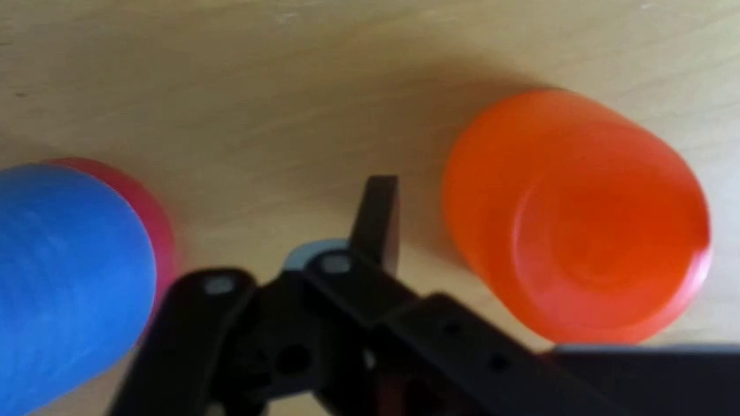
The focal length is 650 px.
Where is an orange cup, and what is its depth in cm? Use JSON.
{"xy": [577, 227], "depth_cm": 15.3}
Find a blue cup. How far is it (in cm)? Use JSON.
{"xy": [11, 293], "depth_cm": 16.0}
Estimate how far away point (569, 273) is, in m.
0.153
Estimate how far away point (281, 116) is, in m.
0.235
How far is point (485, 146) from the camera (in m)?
0.200
